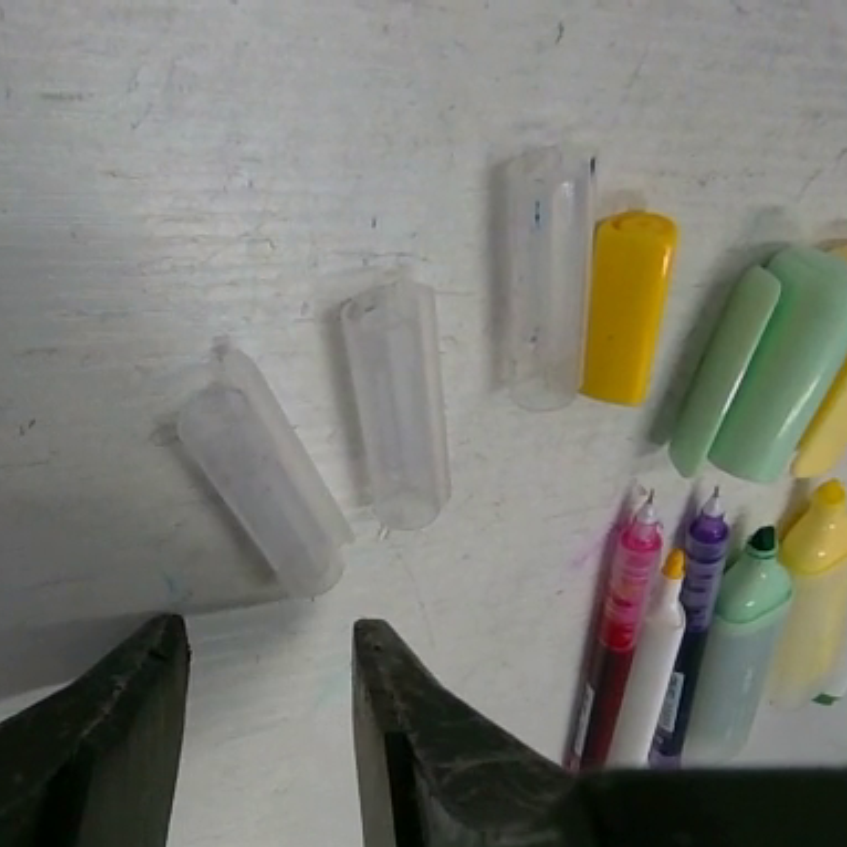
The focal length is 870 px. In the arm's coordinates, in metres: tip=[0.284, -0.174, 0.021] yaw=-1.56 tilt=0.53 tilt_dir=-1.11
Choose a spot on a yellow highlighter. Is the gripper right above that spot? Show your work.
Yellow highlighter: at (635, 242)
Spot straight below the gripper: (246, 607)
Gap right in the picture ≈ 0.066 m
Gap up in the picture ≈ 0.058 m
Picture right, in the arm's axes = (cos(yaw), sin(yaw)) = (cos(-1.56), sin(-1.56)) = (0.011, -1.000)
Picture up, in the arm's axes = (-sin(yaw), cos(yaw)) = (1.000, 0.011)
Move = gap right × picture right + gap up × picture up = 0.066 × (0.011, -1.000) + 0.058 × (1.000, 0.011) = (0.059, -0.065) m
New position = tip + move = (0.284, -0.174) + (0.059, -0.065) = (0.343, -0.239) m
Distance to move = √(0.059² + (-0.065)²) = 0.088 m
Lined up (within 0.02 m)? 0.088 ≥ 0.02, so no
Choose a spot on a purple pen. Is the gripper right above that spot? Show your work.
Purple pen: at (708, 531)
Spot straight below the gripper: (246, 607)
Gap right in the picture ≈ 0.113 m
Gap up in the picture ≈ -0.017 m, ignoring height (the point only appears above the landing spot because of the viewpoint)
Picture right, in the arm's axes = (cos(yaw), sin(yaw)) = (cos(-1.56), sin(-1.56)) = (0.011, -1.000)
Picture up, in the arm's axes = (-sin(yaw), cos(yaw)) = (1.000, 0.011)
Move = gap right × picture right + gap up × picture up = 0.113 × (0.011, -1.000) + (-0.017) × (1.000, 0.011) = (-0.016, -0.113) m
New position = tip + move = (0.284, -0.174) + (-0.016, -0.113) = (0.268, -0.287) m
Distance to move = √((-0.016)² + (-0.113)²) = 0.114 m
Lined up (within 0.02 m)? 0.114 ≥ 0.02, so no
